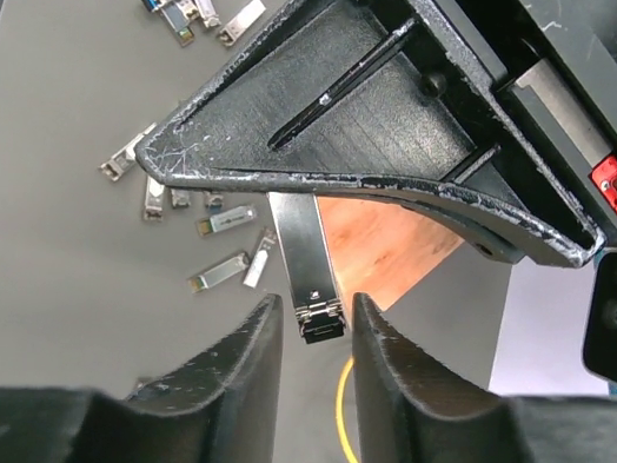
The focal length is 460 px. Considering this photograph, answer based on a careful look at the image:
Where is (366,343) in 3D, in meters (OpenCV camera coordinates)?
(0.013, 0.025, 0.103)

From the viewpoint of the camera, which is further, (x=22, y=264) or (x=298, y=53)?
(x=22, y=264)

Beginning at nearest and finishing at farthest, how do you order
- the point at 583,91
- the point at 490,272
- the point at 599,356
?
the point at 583,91, the point at 599,356, the point at 490,272

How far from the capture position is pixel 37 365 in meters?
0.335

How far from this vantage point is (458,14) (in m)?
0.110

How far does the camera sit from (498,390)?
69.4 cm

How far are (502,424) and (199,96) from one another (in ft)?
0.366

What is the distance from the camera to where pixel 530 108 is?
10.7cm

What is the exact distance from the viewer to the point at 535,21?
10.2 cm

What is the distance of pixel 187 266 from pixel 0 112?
171 mm

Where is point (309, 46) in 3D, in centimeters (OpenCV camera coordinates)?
(0.0, -4.9, 12.4)

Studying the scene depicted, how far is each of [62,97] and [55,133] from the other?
0.088 feet

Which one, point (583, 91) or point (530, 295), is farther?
point (530, 295)

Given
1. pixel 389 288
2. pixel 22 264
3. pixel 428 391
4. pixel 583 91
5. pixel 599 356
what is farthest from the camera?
pixel 389 288

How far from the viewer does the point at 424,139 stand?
126 mm

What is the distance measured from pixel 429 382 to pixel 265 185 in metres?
0.069

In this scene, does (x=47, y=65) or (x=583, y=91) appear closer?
(x=583, y=91)

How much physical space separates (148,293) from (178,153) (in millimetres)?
281

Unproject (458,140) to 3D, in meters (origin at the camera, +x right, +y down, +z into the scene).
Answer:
(0.041, -0.025, 0.126)

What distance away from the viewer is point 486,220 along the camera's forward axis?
12.4 centimetres

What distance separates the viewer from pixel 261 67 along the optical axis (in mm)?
125

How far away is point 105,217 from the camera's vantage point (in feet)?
1.172

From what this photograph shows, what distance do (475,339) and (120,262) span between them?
1.679ft
